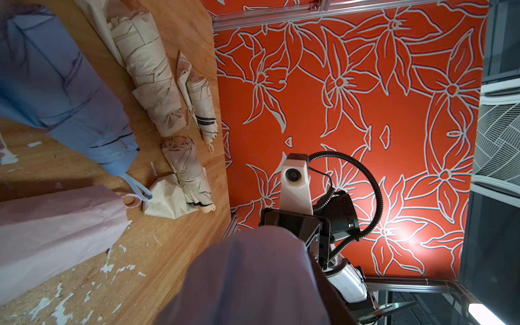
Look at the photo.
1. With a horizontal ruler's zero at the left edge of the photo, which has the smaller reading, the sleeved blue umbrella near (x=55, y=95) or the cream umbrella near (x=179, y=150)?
the sleeved blue umbrella
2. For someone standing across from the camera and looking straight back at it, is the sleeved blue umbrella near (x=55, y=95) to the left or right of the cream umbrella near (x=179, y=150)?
right
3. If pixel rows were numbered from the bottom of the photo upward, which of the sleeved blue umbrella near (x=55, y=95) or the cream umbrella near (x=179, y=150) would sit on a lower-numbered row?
the cream umbrella
